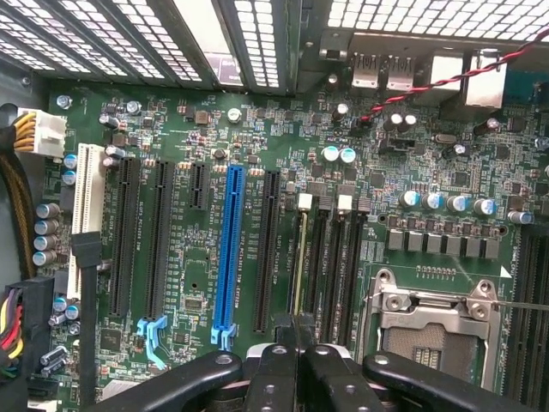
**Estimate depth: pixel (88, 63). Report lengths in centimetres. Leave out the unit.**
16.7

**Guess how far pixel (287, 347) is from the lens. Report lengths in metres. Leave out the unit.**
0.107

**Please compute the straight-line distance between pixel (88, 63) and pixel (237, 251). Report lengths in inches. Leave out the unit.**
4.8

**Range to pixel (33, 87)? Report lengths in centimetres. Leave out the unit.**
19.2

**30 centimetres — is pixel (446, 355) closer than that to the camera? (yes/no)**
yes

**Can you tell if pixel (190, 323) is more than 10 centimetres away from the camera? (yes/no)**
yes

